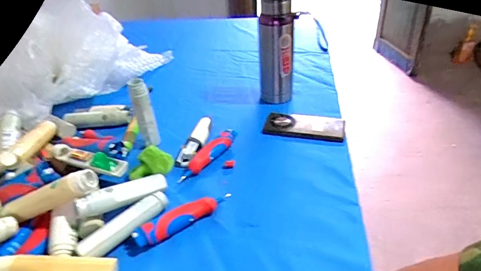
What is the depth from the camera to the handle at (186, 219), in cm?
49.6
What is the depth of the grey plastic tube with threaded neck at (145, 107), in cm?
63.1
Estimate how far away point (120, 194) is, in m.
0.494
